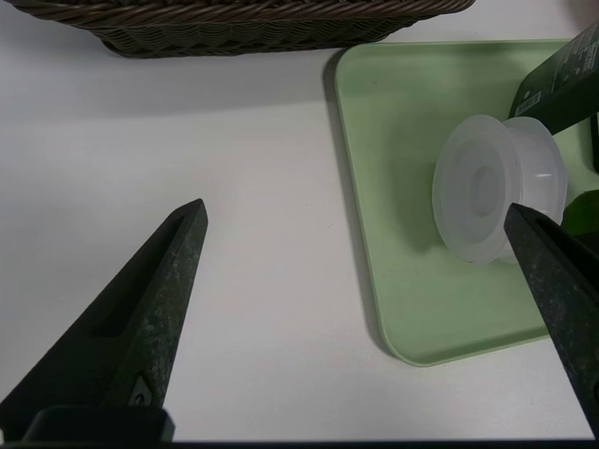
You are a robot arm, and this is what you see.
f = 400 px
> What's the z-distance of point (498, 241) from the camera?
Maybe 25.2 cm.
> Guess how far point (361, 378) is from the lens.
Looks like 29.7 cm.
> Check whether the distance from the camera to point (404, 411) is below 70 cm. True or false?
True
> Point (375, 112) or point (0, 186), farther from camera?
Point (375, 112) is deeper.
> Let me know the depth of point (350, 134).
Its depth is about 33.3 cm.
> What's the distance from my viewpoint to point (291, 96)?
Roughly 33.5 cm.
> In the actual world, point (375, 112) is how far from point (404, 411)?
Close to 24.1 cm.
